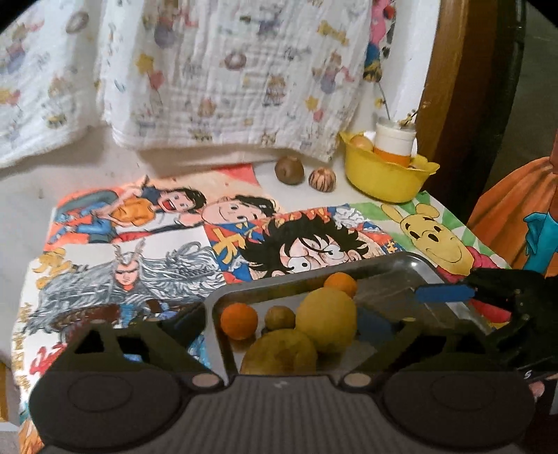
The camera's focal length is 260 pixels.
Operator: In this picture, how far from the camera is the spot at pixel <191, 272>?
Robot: About 11.0 inches
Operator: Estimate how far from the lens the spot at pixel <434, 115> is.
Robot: About 18.8 inches
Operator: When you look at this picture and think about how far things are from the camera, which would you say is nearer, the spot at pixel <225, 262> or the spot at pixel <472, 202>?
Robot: The spot at pixel <225, 262>
